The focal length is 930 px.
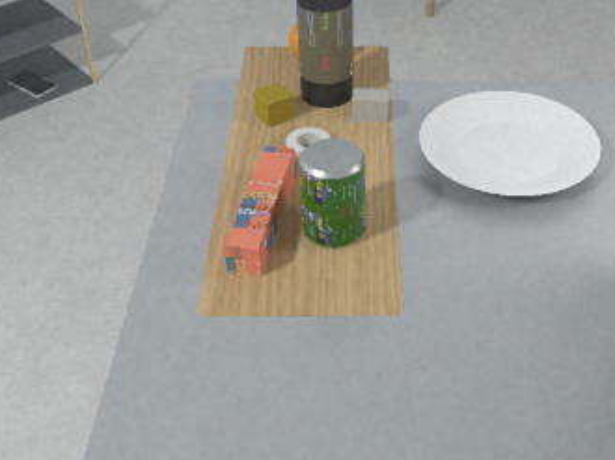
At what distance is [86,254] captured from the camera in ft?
7.048

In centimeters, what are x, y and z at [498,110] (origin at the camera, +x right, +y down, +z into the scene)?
(26.4, -16.4, 126.8)

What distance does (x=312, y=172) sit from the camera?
1019mm

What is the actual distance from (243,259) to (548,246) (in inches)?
13.87

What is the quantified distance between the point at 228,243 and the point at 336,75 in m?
0.352

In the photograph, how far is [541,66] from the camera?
2692 millimetres

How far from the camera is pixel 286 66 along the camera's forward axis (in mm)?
1395

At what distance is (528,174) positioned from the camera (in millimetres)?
1169

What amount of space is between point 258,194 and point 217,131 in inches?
8.23

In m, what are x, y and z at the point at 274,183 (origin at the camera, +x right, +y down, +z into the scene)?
(-0.038, -0.056, 1.112)

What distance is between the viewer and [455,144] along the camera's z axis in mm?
1222

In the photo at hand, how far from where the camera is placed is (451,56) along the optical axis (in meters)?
2.749

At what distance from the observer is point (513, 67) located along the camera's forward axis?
2.689 meters

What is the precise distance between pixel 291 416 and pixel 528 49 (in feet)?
6.920
